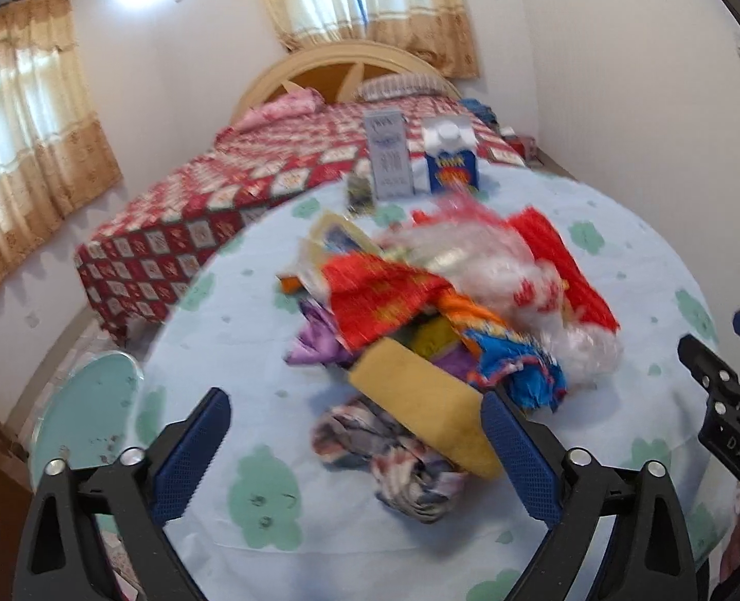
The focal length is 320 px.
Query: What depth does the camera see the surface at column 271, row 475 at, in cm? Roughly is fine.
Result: Its depth is about 16 cm.
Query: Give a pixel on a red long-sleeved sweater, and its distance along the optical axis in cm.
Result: This image doesn't seem to have a red long-sleeved sweater in it.
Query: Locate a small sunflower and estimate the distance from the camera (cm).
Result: No small sunflower in view, so I can't say.
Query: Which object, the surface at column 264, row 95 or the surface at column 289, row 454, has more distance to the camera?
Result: The surface at column 264, row 95, by depth.
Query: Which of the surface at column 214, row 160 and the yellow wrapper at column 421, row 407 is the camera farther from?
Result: The surface at column 214, row 160, by depth.
